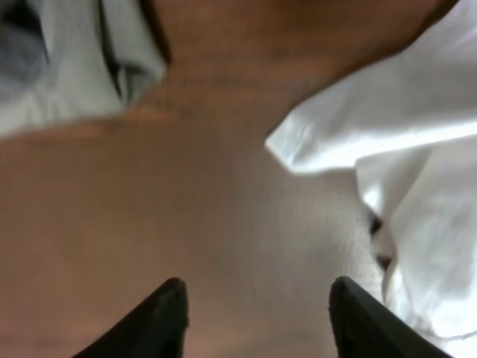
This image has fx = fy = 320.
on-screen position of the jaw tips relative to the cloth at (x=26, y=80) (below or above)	below
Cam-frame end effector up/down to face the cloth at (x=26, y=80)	up
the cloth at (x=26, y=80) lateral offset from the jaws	0.14 meters to the left
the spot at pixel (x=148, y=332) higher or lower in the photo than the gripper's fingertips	lower
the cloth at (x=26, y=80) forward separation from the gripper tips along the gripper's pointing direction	0.13 meters
